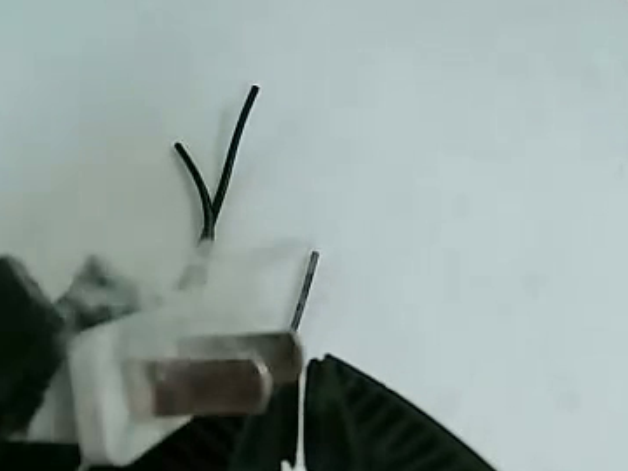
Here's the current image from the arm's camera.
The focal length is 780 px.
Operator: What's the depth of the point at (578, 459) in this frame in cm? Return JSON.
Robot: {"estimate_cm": 32.5}
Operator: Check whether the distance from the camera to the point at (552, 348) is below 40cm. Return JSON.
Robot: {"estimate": true}
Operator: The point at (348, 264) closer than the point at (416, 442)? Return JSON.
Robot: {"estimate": false}
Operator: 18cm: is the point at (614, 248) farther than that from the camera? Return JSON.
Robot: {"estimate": true}
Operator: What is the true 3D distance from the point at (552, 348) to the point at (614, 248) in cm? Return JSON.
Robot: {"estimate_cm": 6.0}
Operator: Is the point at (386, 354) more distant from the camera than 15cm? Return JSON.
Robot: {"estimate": true}
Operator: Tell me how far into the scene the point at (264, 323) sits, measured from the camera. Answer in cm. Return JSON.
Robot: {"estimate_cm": 35.5}
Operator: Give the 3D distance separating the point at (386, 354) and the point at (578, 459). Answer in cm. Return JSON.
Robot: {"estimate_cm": 9.3}
